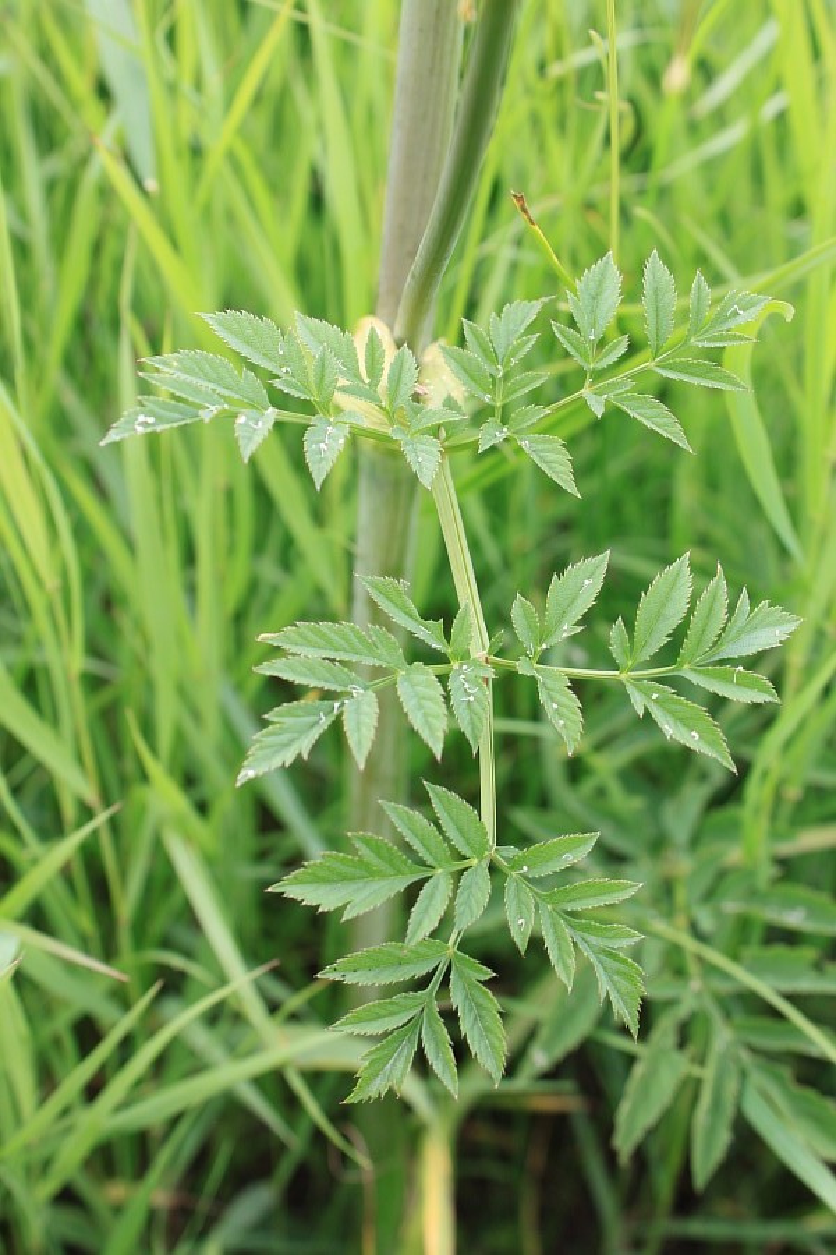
What's the length of the vector from the green leaflet near (648, 1089) to the green plant stem near (480, 626)? (in meters) Answer in JSON.
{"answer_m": 0.270}
What's the depth of the green leaflet near (648, 1089) in this frame? (in meters) Answer in JSON.
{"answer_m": 0.686}
If you stretched a string from the point at (807, 915) straight to the point at (721, 313), how long would it be? (in meters) Answer in JSON.
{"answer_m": 0.302}
closer to camera: the point at (807, 915) or the green plant stem near (480, 626)? Answer in JSON.
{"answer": "green plant stem near (480, 626)"}
How much is the distance from the point at (378, 781) to the point at (503, 0)? (in meters) Answer in JSON.
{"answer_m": 0.312}
